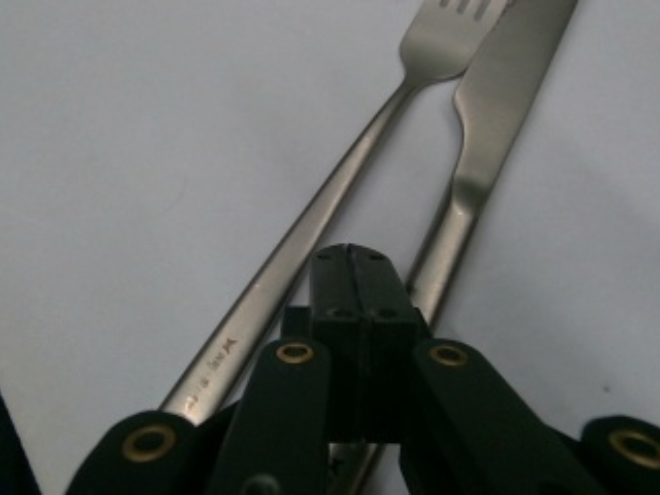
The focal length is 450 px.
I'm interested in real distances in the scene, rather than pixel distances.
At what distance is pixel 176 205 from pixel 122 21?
7.7 centimetres

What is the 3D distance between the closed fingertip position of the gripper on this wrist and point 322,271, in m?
0.02

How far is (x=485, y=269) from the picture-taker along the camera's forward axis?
11.6 cm

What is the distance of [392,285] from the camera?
0.274 feet

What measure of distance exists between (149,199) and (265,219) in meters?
0.04

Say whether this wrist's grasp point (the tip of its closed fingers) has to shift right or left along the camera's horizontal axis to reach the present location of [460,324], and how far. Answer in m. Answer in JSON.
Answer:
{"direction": "right", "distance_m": 0.030}

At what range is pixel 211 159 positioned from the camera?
13.0 centimetres

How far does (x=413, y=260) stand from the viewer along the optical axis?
117 mm

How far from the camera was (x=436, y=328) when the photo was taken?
0.11 m

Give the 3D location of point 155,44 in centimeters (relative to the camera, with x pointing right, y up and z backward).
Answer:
(-5.9, 6.9, -14.7)

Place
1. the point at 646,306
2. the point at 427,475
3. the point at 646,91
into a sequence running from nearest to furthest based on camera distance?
the point at 427,475 < the point at 646,306 < the point at 646,91

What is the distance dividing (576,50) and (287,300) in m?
0.11

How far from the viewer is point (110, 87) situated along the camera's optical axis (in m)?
0.14

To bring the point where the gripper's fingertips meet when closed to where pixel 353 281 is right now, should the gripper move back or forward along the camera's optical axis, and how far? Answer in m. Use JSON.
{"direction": "back", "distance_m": 0.027}

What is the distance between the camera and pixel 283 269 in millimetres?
117

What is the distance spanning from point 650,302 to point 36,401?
0.500ft

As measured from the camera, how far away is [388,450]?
85 mm

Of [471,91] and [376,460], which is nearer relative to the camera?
[376,460]

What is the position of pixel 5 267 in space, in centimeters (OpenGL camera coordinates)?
(-9.2, -0.6, -12.0)

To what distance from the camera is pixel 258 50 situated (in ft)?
0.47

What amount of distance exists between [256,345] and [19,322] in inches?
2.56

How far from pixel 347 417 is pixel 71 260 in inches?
3.61

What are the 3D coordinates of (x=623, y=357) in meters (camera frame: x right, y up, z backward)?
(0.068, -0.026, -0.107)

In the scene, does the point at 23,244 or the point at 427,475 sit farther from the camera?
the point at 23,244

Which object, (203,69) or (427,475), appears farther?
(203,69)

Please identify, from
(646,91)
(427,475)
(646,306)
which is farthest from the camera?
(646,91)

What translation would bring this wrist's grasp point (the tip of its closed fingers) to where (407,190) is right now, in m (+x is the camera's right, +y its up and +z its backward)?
(0.020, 0.022, -0.012)
